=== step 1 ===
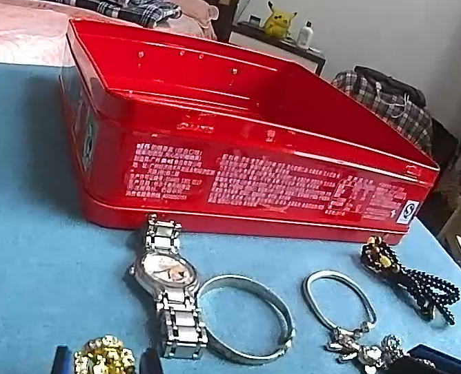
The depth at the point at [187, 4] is two hundred eight centimetres.
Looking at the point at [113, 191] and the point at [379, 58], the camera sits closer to the point at [113, 191].
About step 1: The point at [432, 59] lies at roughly two hundred twenty-three centimetres from the camera.
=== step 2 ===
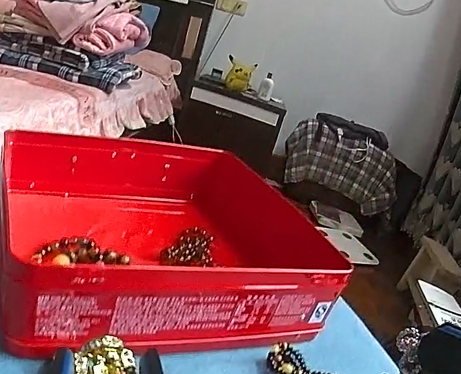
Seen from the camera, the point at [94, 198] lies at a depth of forty-two centimetres.
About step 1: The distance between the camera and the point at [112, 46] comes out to thirty-six centimetres.
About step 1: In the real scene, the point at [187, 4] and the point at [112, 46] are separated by one hundred ninety-one centimetres, point to point.
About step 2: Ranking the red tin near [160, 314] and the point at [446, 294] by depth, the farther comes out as the point at [446, 294].
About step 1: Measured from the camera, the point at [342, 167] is twenty-four centimetres away.
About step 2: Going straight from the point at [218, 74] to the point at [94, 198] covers two hundred five centimetres.
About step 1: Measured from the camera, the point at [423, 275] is twenty-five centimetres away.
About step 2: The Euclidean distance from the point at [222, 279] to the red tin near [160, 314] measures four centimetres.
